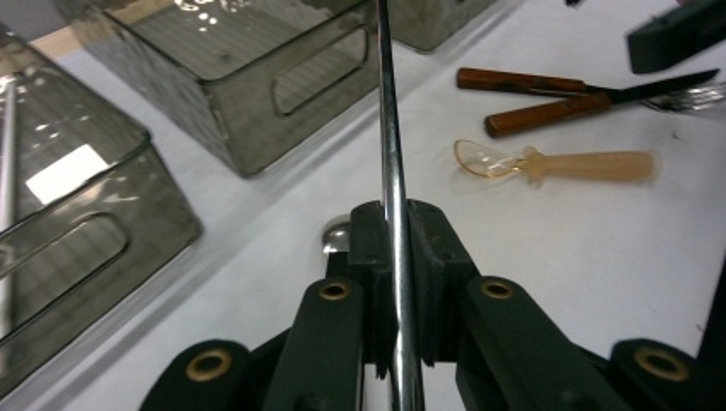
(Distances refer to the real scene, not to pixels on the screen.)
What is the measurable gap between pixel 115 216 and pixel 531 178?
229mm

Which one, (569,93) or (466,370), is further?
(569,93)

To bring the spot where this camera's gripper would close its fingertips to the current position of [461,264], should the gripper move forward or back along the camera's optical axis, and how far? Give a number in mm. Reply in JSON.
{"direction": "back", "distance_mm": 38}

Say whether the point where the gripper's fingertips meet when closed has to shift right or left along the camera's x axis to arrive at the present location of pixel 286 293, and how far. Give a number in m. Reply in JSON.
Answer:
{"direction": "left", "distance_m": 0.050}

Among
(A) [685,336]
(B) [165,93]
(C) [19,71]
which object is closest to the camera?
(A) [685,336]

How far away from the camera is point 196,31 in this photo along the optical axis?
0.353m

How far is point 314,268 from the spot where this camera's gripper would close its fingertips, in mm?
105

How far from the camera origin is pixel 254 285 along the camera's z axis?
0.201 m

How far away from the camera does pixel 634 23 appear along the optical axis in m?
0.356

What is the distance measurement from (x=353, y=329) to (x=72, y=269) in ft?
0.705

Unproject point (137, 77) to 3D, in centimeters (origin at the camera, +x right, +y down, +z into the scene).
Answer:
(-16.4, -9.3, 27.0)

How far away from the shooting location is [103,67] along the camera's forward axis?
323mm

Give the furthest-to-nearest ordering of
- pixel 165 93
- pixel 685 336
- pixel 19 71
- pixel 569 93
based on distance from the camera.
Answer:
pixel 19 71, pixel 569 93, pixel 165 93, pixel 685 336

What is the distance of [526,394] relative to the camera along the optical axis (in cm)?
4.8

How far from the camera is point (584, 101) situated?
0.270 m

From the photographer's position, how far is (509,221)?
0.729 feet

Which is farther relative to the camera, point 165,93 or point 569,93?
point 569,93

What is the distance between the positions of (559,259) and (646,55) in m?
0.108

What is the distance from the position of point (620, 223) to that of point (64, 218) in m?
0.283

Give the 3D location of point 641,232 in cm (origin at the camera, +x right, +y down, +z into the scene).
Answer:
(16.5, 1.6, 21.7)

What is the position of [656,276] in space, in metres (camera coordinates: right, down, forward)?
(0.161, 0.039, 0.200)

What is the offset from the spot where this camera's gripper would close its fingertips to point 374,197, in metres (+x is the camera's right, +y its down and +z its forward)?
(-0.003, -0.011, 0.122)

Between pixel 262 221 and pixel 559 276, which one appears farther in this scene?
pixel 262 221

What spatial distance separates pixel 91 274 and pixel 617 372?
19.9cm

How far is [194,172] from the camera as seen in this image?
24.9 cm

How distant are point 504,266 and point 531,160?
0.255 feet

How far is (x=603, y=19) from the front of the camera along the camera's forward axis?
36.0 centimetres
